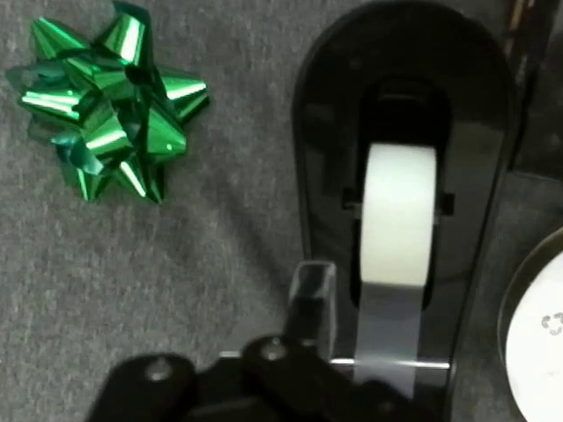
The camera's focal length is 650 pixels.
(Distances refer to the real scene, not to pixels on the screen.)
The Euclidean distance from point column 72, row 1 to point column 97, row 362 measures 14 cm.
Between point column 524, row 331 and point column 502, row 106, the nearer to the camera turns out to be point column 502, row 106.
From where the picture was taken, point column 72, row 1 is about 24 cm away.
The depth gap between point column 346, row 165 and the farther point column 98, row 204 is 8 cm.
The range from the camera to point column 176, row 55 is 24 cm.
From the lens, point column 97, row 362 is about 28 cm away.
